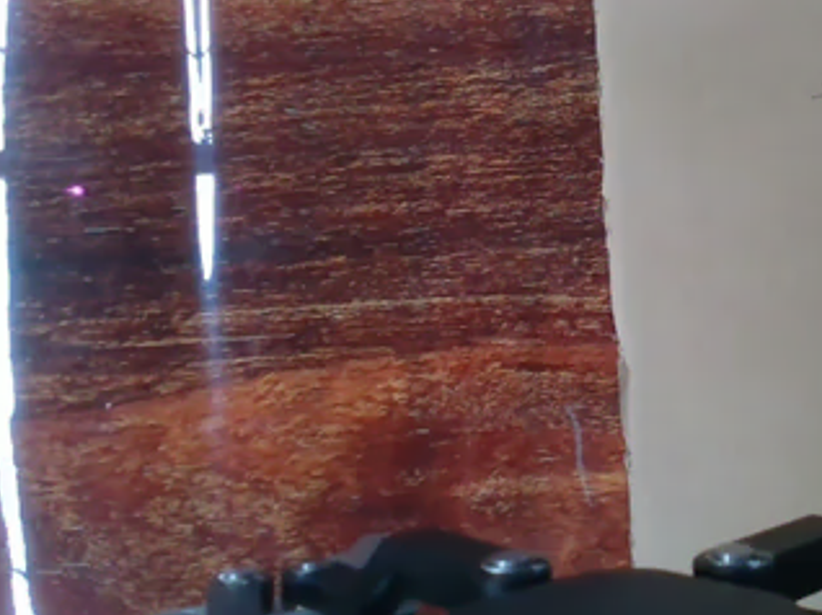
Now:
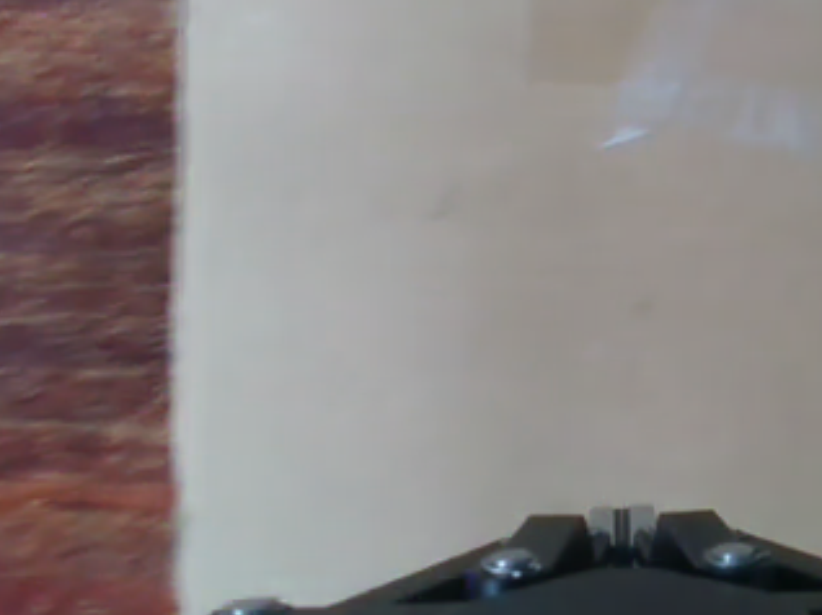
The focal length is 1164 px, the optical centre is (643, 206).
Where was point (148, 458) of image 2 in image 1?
[588, 321]
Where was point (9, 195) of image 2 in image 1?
[453, 104]
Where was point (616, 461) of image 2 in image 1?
out of view
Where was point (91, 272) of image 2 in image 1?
[526, 167]
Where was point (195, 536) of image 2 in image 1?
[628, 388]
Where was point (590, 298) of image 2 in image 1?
out of view
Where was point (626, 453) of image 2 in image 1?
out of view
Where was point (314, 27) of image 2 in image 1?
out of view
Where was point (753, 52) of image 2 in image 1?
out of view
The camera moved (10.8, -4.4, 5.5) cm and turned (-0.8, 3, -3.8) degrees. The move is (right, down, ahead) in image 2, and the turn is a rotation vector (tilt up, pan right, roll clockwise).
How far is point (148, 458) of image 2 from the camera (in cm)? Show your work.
Match in image 1: (588, 321)
Lens distortion: small
Without the rotation = (588, 321) rotated by (0.8, -3, 3.8) degrees = (520, 299)
Shift in x = 520 - 148 = 372 px
Pixels from centre = 520 - 643 = -123 px
Depth = (focal length * move right - pixels from centre * move ahead) / shift = (1164 * 10.8 - (-123) * 5.5) / 372 = (12571.2 - (-676.5)) / 372 = 13247.7 / 372 = 35.6 cm
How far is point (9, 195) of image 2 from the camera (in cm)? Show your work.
Match in image 1: (453, 104)
Lens distortion: small
Without the rotation = (453, 104) rotated by (0.8, -3, 3.8) degrees = (397, 72)
Shift in x = 397 - 9 = 388 px
Pixels from centre = 397 - 643 = -246 px
Depth = (focal length * move right - pixels from centre * move ahead) / shift = (1164 * 10.8 - (-246) * 5.5) / 388 = (12571.2 - (-1353)) / 388 = 13924.2 / 388 = 35.9 cm
